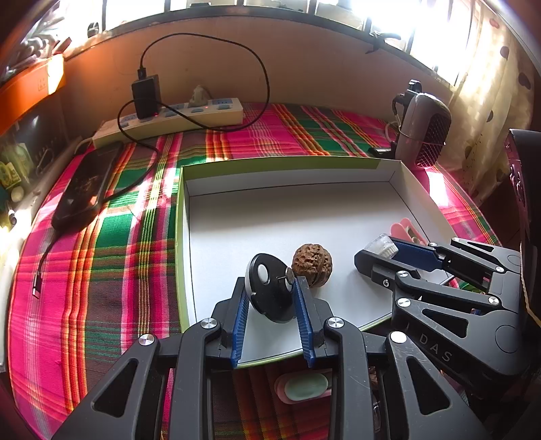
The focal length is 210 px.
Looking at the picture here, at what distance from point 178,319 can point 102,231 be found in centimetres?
11.5

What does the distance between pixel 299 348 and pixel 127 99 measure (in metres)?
0.483

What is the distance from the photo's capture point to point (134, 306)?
0.116 metres

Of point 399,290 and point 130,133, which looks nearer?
point 399,290

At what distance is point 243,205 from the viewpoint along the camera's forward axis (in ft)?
0.585

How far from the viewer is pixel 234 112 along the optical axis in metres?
0.273

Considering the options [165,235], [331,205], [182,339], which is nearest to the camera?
[182,339]

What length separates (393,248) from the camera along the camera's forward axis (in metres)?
0.136

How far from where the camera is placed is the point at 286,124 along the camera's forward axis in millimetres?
313

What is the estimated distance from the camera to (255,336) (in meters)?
0.117

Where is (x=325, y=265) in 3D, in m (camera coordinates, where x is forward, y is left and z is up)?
(0.129, -0.035, -0.023)

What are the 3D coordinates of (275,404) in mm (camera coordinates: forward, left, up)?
(90, -3, -102)

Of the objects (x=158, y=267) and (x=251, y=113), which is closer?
(x=158, y=267)

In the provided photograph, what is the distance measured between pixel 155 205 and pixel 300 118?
297mm

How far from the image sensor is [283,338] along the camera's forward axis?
11.8cm

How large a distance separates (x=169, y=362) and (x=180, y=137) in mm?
284

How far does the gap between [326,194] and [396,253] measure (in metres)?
0.091

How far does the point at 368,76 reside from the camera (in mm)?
347

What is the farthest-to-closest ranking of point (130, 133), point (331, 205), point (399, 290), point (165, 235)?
point (130, 133), point (331, 205), point (165, 235), point (399, 290)

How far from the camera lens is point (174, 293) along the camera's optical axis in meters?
0.127

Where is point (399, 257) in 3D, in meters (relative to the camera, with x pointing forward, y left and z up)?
(0.143, -0.103, -0.022)

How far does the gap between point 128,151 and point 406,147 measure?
40.7 centimetres

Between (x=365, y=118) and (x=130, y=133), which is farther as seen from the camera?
(x=365, y=118)
